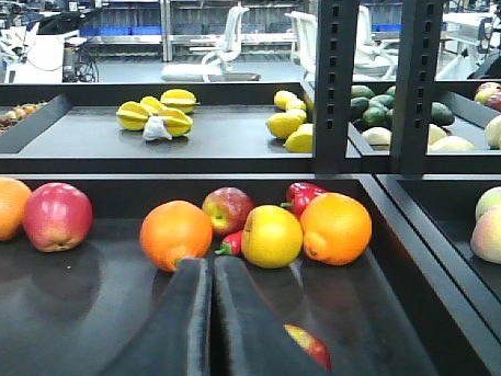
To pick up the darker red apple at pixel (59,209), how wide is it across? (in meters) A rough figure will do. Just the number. 0.09
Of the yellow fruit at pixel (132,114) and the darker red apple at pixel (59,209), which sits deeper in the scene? yellow fruit
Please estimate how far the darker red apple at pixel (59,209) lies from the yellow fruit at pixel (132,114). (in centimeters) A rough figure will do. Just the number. 66
